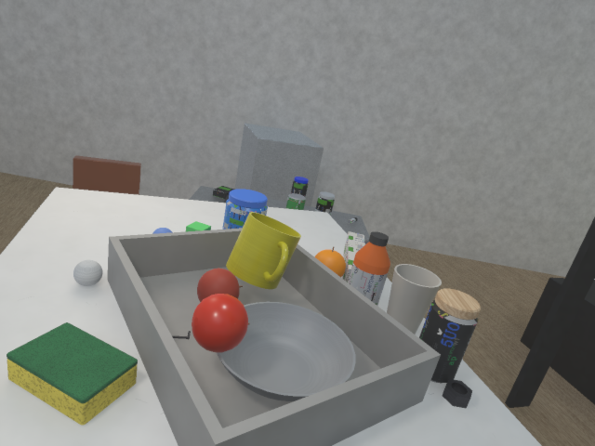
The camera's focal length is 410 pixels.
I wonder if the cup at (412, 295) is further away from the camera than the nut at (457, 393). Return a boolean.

True

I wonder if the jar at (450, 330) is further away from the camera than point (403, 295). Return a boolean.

False

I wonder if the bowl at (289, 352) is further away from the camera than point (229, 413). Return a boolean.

True

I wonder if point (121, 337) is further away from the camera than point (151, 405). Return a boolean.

True

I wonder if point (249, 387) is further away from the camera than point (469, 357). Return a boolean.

False

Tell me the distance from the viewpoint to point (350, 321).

The depth of point (350, 321) is 24.1 inches.

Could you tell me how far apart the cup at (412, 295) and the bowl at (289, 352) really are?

The cup at (412, 295) and the bowl at (289, 352) sit about 8.3 inches from each other.

